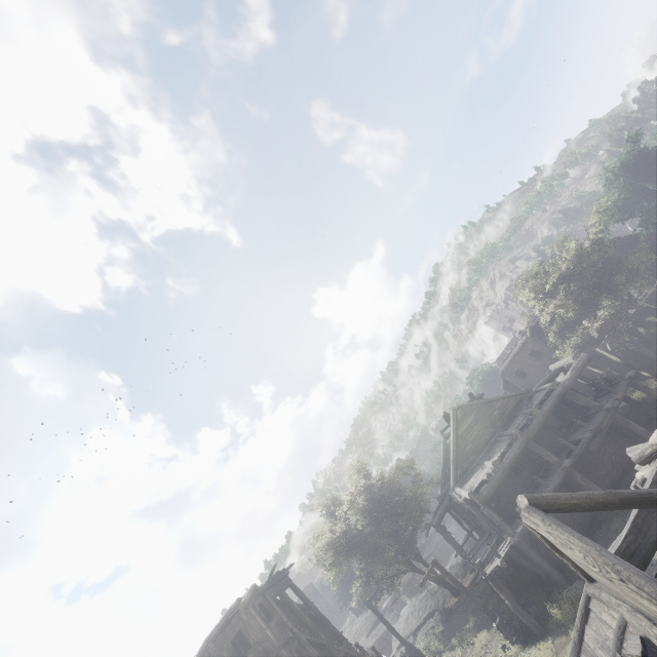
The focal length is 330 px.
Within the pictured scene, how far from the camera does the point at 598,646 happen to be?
8.74m

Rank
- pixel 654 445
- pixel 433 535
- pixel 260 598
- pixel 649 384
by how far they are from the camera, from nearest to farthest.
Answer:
pixel 654 445, pixel 260 598, pixel 649 384, pixel 433 535

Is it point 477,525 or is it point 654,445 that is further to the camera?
point 477,525

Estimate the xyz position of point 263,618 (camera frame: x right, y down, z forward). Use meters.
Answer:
(-3.49, 15.53, 17.59)

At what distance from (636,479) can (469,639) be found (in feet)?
46.8

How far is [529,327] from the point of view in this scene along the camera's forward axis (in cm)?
3091

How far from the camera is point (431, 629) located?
26859mm

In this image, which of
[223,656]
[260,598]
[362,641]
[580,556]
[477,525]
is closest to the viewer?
[580,556]

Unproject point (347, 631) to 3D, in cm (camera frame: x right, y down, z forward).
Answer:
(377, 6020, 6519)

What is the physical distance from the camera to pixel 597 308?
85.4ft

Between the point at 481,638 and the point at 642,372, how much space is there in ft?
60.3

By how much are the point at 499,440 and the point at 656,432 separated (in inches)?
331

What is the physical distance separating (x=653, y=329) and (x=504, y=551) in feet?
99.8

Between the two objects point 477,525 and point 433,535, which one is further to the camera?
point 433,535

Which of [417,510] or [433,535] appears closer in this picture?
[417,510]

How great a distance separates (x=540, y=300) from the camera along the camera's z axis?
28828 mm

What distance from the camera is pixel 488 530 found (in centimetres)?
2091

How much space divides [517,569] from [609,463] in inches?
353

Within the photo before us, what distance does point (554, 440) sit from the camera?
67.2 ft

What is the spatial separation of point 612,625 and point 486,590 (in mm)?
17968

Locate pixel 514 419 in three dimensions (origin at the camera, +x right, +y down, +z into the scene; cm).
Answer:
(1224, 597, 2158)

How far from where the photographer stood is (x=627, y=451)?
1391cm

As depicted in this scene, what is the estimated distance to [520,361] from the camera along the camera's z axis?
30234 millimetres
